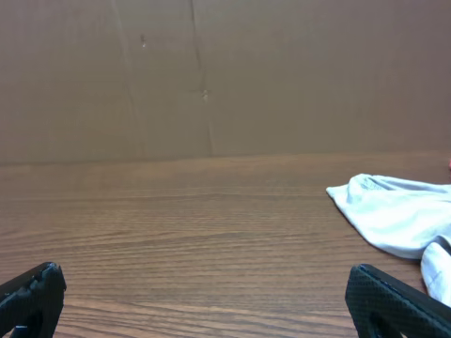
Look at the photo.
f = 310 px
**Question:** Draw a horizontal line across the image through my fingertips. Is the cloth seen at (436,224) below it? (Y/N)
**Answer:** N

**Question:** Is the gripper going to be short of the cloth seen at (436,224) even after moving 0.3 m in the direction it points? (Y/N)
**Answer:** N

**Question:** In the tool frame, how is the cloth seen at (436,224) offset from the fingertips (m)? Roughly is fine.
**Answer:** 0.26 to the right, then 0.13 down, then 0.22 forward

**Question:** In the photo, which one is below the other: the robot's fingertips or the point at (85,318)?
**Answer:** the point at (85,318)

